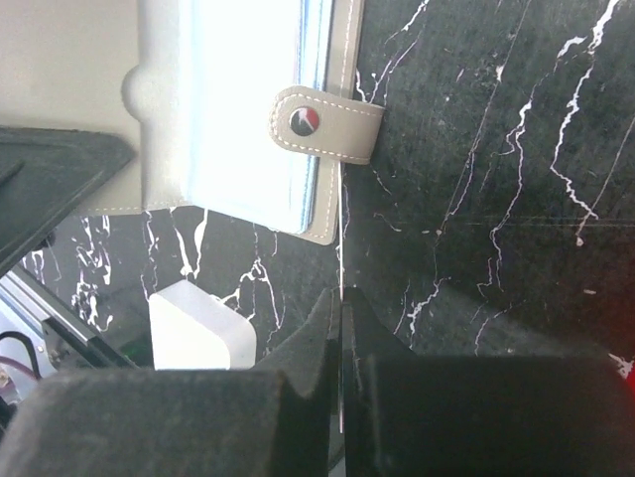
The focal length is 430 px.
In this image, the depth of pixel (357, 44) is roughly 155 millimetres.
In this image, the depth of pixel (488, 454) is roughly 29 millimetres.
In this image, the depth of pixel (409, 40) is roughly 143 millimetres.
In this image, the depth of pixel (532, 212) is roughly 137 millimetres.
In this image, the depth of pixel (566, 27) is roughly 115 millimetres.
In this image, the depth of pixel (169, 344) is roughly 273 millimetres.
